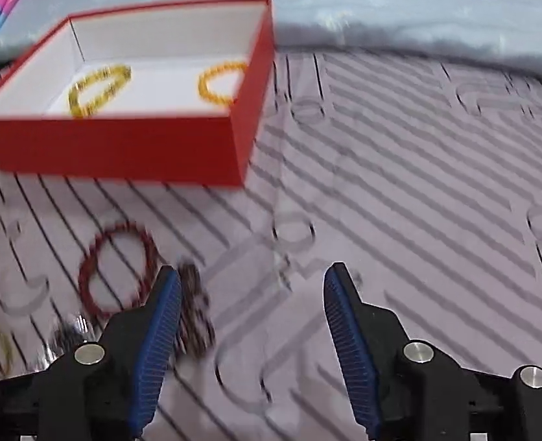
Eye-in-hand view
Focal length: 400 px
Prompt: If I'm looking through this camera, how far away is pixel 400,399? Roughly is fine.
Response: Its depth is about 7 centimeters.

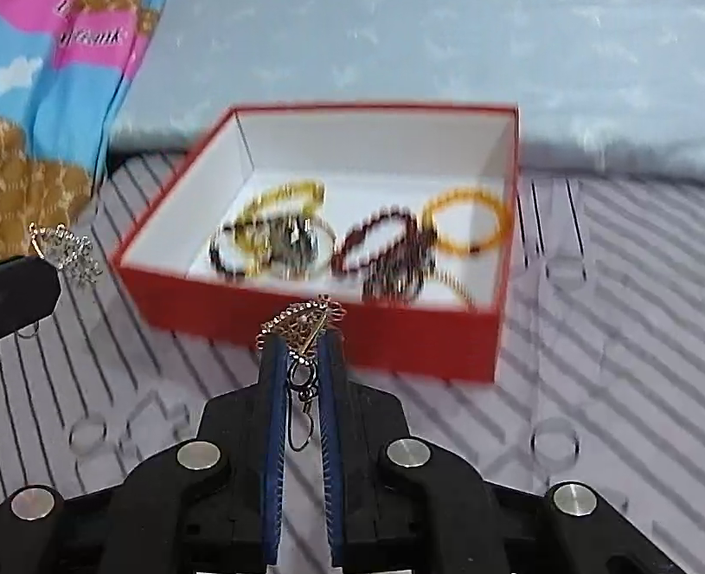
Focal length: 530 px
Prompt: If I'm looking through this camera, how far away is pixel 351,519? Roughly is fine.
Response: Its depth is about 7 centimeters.

